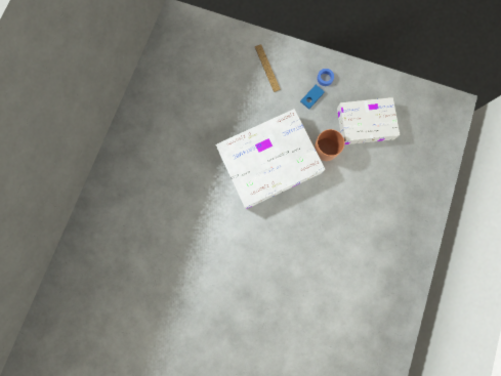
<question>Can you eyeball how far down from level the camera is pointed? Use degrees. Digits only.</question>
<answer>83</answer>
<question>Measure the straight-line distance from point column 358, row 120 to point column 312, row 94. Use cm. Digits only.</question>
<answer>15.1</answer>
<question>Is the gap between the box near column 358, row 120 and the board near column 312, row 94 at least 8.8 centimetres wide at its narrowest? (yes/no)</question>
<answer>no</answer>
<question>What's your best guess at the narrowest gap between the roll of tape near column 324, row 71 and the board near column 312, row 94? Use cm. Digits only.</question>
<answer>1.3</answer>
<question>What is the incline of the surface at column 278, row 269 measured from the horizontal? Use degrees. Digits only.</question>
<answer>0</answer>
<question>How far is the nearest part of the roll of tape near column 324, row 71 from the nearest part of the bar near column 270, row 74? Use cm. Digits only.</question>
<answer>11.2</answer>
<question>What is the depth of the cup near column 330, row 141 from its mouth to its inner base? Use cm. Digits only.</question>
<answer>8.2</answer>
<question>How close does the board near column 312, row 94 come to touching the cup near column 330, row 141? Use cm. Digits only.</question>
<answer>9.3</answer>
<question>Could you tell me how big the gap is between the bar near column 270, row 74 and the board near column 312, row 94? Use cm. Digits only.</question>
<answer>6.8</answer>
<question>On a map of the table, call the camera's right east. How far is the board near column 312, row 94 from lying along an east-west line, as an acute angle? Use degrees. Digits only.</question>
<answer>48</answer>
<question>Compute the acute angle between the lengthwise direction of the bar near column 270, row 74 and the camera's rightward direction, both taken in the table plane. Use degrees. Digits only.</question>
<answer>69</answer>
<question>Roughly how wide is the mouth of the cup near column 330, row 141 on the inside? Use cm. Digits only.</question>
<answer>6.9</answer>
